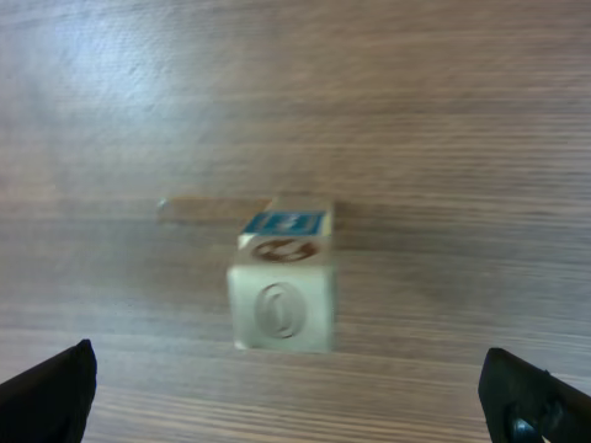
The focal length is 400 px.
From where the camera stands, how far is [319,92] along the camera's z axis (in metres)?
0.19

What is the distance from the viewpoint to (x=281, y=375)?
0.797 feet

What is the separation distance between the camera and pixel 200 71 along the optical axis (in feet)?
0.64

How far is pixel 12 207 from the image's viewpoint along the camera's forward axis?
0.770 feet

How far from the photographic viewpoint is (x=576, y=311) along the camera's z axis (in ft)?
0.67

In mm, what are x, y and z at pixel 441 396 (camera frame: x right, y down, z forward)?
(84, 101, 231)

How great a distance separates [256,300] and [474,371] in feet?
0.53

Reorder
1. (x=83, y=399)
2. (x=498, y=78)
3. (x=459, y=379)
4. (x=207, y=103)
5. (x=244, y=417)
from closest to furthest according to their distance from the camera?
(x=83, y=399) → (x=498, y=78) → (x=207, y=103) → (x=459, y=379) → (x=244, y=417)

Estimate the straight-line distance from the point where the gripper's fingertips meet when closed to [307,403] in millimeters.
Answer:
170

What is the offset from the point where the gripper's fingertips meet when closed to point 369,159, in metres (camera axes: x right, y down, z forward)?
(0.038, -0.065, 0.100)

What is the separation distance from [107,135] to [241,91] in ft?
0.26

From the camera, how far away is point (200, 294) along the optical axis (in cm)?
23.4

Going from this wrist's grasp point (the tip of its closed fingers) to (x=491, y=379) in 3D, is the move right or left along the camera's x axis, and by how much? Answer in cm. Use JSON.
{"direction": "right", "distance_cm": 4.7}

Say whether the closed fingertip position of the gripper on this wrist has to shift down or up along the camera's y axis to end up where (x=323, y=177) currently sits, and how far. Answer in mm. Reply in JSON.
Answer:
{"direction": "up", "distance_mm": 57}

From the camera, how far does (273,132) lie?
0.649ft

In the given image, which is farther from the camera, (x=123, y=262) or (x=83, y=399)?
(x=123, y=262)

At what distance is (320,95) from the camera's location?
0.622 ft

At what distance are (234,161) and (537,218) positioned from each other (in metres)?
0.15

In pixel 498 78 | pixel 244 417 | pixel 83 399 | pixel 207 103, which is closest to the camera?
pixel 83 399

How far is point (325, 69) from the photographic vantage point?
18.6cm

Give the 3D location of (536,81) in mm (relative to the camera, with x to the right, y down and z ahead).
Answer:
(105, -61, 175)

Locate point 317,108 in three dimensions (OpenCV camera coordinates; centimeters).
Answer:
(1.0, -5.4, 19.1)

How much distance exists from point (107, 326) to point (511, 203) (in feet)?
0.80

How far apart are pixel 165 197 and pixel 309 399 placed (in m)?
0.15

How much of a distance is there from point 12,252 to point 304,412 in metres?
0.21

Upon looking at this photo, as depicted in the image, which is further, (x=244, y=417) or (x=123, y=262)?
(x=244, y=417)

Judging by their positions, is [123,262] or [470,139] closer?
[470,139]
